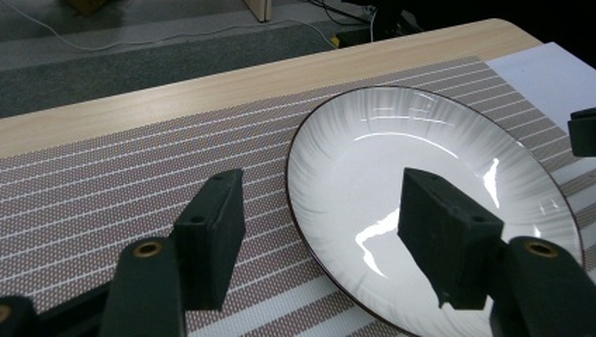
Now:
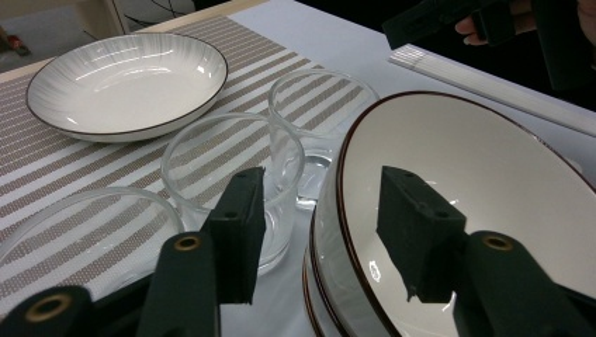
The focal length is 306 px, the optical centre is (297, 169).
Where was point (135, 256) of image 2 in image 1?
out of view
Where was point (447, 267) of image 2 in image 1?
on the gripper
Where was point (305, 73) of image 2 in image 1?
out of view
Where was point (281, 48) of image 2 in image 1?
hidden
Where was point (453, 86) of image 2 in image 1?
out of view
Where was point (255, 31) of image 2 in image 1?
[531, 103]
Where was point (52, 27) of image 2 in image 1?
out of view
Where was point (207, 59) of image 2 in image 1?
[507, 165]
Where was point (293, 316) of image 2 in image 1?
out of view
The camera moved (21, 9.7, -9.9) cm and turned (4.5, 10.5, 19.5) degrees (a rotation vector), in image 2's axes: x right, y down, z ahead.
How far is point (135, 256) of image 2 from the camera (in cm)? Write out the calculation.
In image 1: out of view, so can't triangulate
Depth by eye ≈ 20.5 cm
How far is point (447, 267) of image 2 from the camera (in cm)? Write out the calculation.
In image 1: it moves with the camera, so can't triangulate
Depth by eye ≈ 7.4 cm
